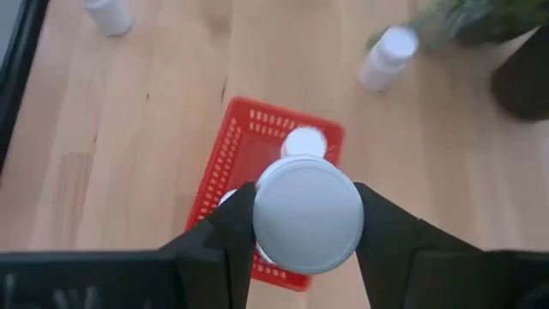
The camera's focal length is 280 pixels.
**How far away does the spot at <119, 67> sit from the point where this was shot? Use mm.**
334

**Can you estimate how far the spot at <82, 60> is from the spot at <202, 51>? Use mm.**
145

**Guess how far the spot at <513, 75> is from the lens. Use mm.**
311

